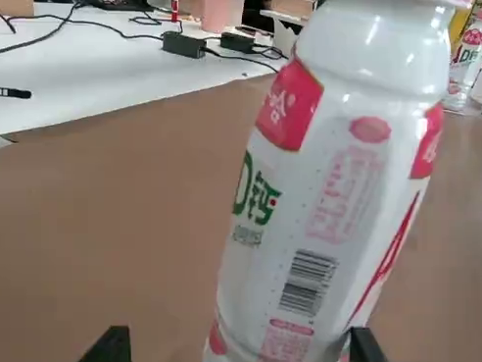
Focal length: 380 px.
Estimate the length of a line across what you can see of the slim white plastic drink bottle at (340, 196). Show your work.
True size ≈ 5.8 cm
Edge pixels: (243, 165), (412, 219)
Apparent size = √((412 − 243)² + (219 − 165)²) = 177 px
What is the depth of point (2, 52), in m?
0.58
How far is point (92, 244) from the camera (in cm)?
25.7
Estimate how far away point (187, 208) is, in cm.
31.6
